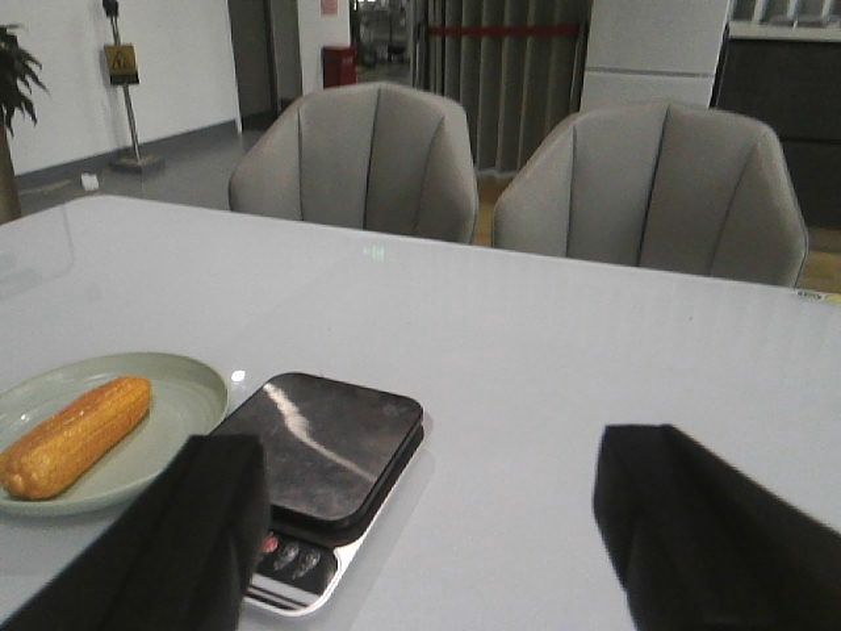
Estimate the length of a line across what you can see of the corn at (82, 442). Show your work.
Real size ≈ 4.7 cm
Edge pixels: (58, 411), (96, 460)
Apparent size = sqrt((96 - 58)^2 + (460 - 411)^2) = 62 px
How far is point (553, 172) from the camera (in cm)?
111.0
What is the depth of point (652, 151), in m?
1.10
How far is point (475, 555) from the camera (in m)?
0.42
